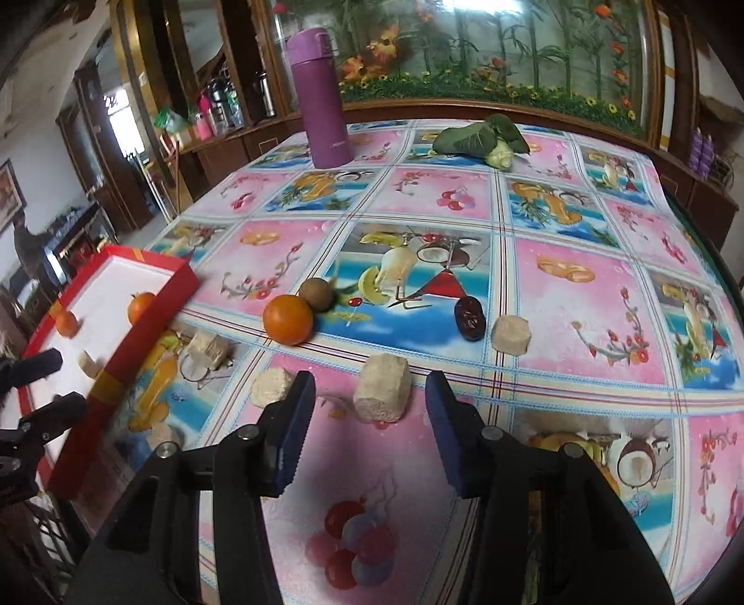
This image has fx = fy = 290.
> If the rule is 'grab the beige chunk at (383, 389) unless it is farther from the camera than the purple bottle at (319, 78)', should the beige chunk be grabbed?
yes
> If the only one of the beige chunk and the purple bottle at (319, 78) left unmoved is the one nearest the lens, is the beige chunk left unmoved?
yes
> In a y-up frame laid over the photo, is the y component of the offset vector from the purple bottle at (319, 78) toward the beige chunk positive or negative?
negative
